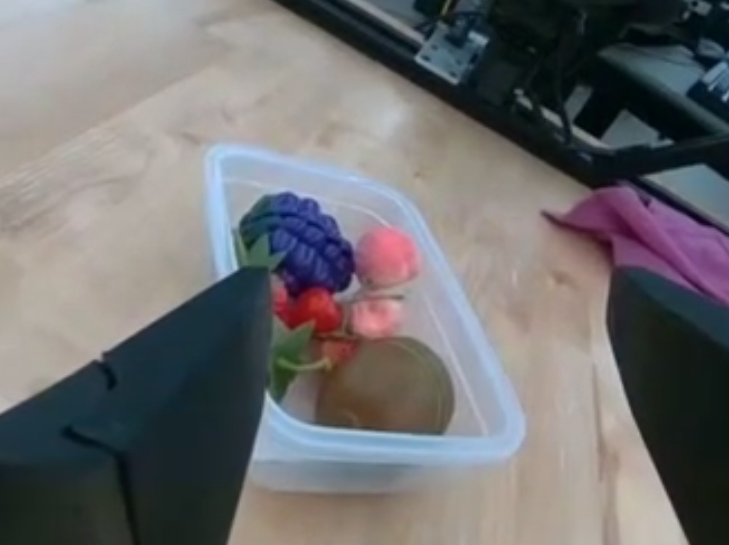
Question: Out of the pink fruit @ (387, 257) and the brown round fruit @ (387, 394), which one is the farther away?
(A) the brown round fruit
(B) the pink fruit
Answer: B

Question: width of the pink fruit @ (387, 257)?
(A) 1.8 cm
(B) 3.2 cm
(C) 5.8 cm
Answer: B

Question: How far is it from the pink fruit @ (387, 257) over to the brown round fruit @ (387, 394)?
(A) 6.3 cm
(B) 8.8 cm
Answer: B

